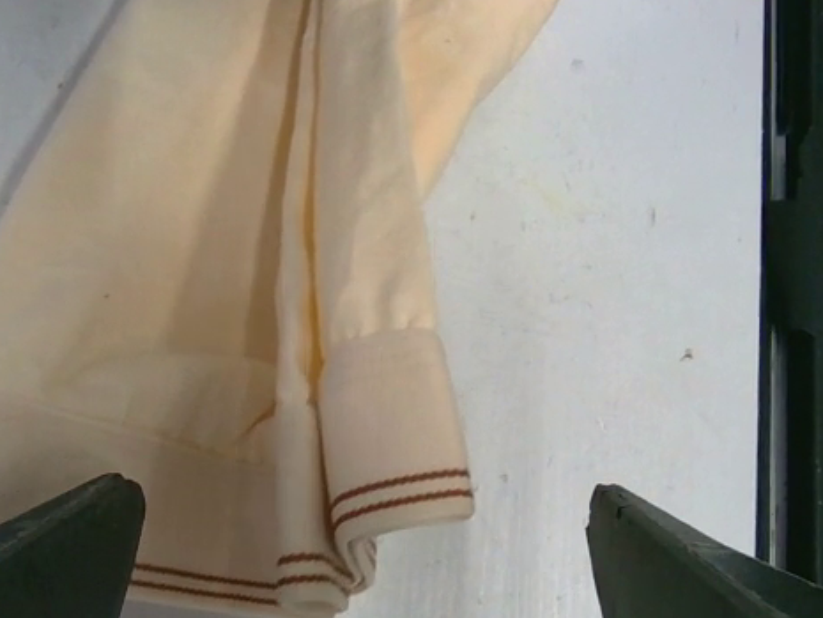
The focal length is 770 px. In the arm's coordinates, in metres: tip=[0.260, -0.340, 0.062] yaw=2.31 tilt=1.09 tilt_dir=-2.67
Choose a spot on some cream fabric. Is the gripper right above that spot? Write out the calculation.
Cream fabric: pixel (195, 349)
Spot straight below the gripper: (360, 498)
Gap right in the picture ≈ -0.023 m
Gap up in the picture ≈ 0.036 m
Picture right, in the arm's axes = (cos(yaw), sin(yaw)) = (cos(2.31), sin(2.31)) = (-0.674, 0.739)
Picture up, in the arm's axes = (-sin(yaw), cos(yaw)) = (-0.739, -0.674)
Move = gap right * picture right + gap up * picture up = -0.023 * (-0.674, 0.739) + 0.036 * (-0.739, -0.674) = (-0.011, -0.041) m
Target = tip + move = (0.260, -0.340) + (-0.011, -0.041) = (0.249, -0.381) m
Length of the move = sqrt((-0.011)^2 + (-0.041)^2) = 0.042 m
Lined up (within 0.02 m)? 0.042 >= 0.02, so no
